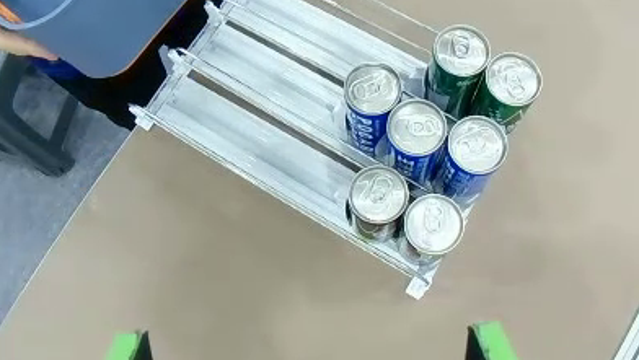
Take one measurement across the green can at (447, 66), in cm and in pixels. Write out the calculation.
Physical span: about 4.7 cm
Edge pixels: (430, 59), (479, 79)
Apparent span = sqrt((479 - 430)^2 + (79 - 59)^2) = 53 px
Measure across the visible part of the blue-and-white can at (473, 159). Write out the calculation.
Physical span: about 4.5 cm
Edge pixels: (447, 145), (493, 171)
Apparent span = sqrt((493 - 447)^2 + (171 - 145)^2) = 53 px
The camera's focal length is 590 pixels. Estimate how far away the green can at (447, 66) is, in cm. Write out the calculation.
Depth = focal length * physical span / apparent span = 590 * 4.7 / 53 = 52.3 cm
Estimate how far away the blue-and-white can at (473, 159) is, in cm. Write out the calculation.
Depth = focal length * physical span / apparent span = 590 * 4.5 / 53 = 50.1 cm
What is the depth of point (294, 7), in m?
0.69
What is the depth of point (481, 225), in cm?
60.5
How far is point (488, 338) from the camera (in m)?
0.13
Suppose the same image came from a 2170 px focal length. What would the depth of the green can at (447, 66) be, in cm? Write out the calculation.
Depth = focal length * physical span / apparent span = 2170 * 4.7 / 53 = 192.4 cm
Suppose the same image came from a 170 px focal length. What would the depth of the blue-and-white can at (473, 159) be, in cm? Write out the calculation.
Depth = focal length * physical span / apparent span = 170 * 4.5 / 53 = 14.4 cm
